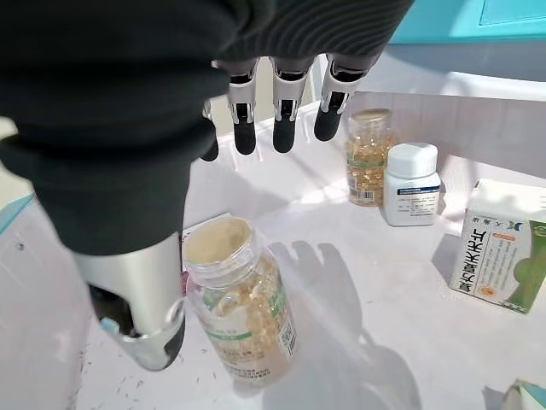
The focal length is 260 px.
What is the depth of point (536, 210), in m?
0.139
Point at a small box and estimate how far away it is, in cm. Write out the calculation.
Pixel: (499, 255)
Endpoints: (491, 302), (520, 186)
Apparent size = sqrt((520 - 491)^2 + (302 - 186)^2) = 120 px
True size: about 7.5 cm
Distance from the camera = focal length * true size / apparent size = 260 * 7.5 / 120 = 16.2 cm
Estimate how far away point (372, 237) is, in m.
0.246
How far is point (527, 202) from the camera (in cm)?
14.5
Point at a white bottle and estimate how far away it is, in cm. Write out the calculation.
Pixel: (411, 184)
Endpoints: (412, 143), (412, 226)
Apparent size = 226 - 143 = 83 px
True size: about 7.6 cm
Distance from the camera = focal length * true size / apparent size = 260 * 7.6 / 83 = 23.8 cm
